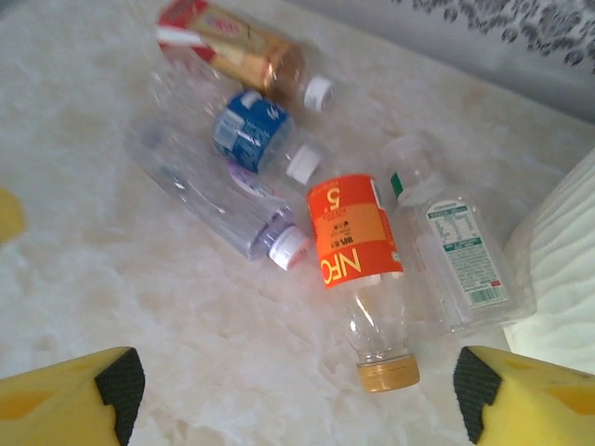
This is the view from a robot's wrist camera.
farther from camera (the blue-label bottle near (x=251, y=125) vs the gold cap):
The blue-label bottle.
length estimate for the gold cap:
4 centimeters.
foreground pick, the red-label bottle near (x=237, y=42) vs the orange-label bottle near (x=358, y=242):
The orange-label bottle.
